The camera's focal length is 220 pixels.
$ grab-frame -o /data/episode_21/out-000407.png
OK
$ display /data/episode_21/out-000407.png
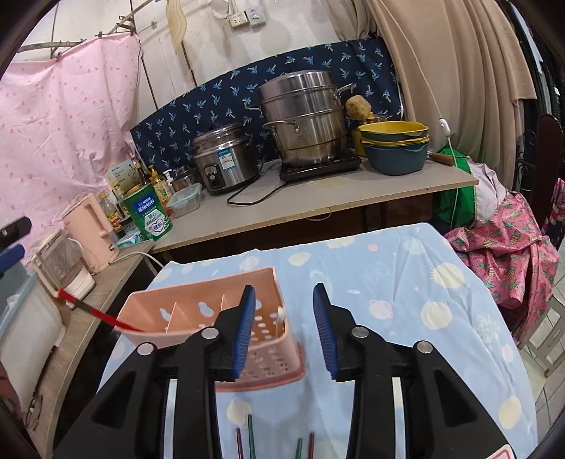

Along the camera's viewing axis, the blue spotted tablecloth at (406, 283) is 0.307 metres out.
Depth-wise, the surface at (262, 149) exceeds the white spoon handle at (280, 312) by 0.850 metres.
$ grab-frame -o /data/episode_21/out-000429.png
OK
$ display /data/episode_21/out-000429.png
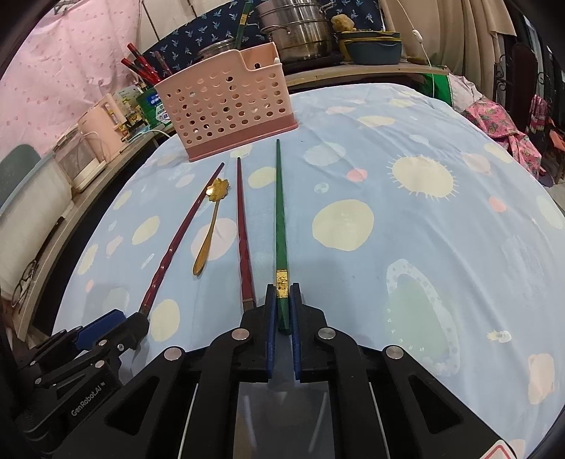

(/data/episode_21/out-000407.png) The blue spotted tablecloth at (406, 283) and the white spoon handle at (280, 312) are 0.229 metres apart.
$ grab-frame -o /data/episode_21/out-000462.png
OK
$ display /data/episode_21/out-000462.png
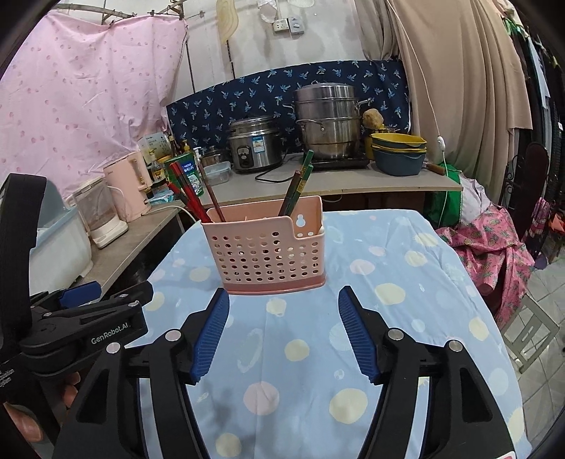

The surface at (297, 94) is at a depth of 0.762 metres.
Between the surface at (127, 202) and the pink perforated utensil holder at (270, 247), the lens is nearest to the pink perforated utensil holder at (270, 247).
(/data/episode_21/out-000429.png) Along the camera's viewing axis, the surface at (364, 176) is 0.179 metres out.
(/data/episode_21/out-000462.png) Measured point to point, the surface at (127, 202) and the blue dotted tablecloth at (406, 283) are 0.881 metres apart.
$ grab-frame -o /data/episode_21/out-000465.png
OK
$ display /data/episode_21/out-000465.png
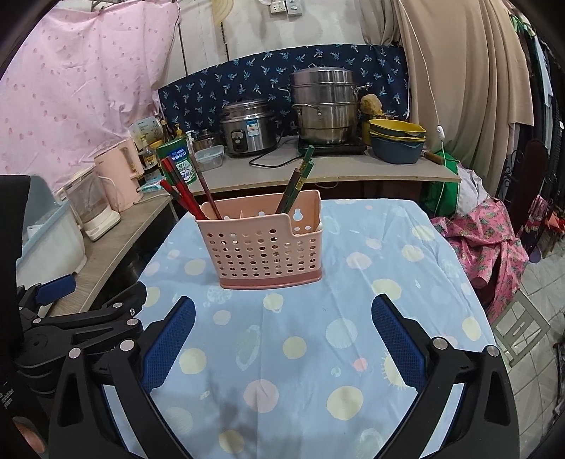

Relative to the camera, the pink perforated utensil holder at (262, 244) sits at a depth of 0.318 metres.
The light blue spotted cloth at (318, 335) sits 0.291 metres from the camera.
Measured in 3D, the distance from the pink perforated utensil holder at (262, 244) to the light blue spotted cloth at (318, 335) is 0.156 metres.
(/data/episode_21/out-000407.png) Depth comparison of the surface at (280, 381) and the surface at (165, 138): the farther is the surface at (165, 138).
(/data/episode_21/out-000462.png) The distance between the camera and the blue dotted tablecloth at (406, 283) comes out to 0.340 metres.
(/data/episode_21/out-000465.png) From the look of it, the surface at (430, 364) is 0.059 metres from the camera.
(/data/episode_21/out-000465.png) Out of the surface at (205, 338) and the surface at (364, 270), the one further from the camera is the surface at (364, 270).
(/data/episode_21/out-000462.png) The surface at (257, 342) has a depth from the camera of 0.292 metres.
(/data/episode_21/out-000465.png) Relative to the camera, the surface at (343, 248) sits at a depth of 0.430 metres.
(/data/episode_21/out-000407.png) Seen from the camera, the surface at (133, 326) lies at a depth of 0.195 metres.
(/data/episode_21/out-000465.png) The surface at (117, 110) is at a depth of 0.714 metres.
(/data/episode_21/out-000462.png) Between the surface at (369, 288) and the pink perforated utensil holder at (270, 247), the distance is 0.182 metres.
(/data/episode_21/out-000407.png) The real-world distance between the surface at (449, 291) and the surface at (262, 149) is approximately 1.012 metres.
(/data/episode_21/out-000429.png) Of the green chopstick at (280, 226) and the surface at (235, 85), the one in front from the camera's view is the green chopstick at (280, 226).
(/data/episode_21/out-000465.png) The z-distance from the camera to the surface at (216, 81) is 0.944 metres.
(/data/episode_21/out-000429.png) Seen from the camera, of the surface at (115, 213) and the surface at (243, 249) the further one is the surface at (115, 213).
